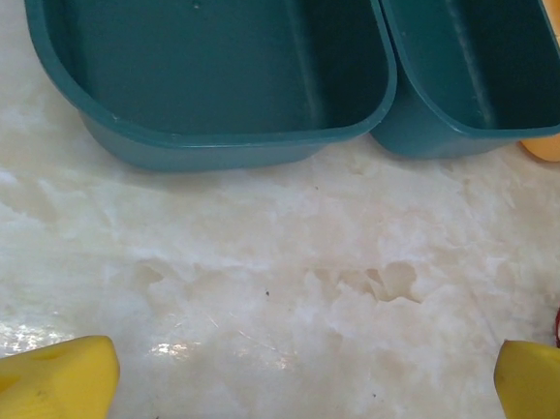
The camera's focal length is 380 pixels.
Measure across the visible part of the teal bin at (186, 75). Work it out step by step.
True size ~ 15.5 cm
Edges: (50, 77), (395, 77)
Apparent size = 395 - 50 = 345 px
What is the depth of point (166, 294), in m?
0.190
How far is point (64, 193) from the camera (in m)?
0.182
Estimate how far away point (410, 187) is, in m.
0.275
